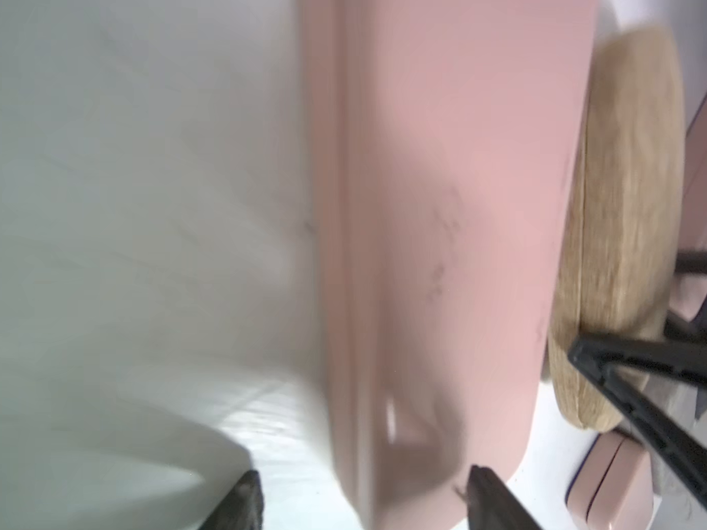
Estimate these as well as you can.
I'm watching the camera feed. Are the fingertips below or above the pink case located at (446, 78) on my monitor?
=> In the camera image, the fingertips are below the pink case located at (446, 78).
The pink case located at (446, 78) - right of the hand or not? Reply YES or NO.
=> YES.
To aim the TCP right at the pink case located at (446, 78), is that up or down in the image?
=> It's up.
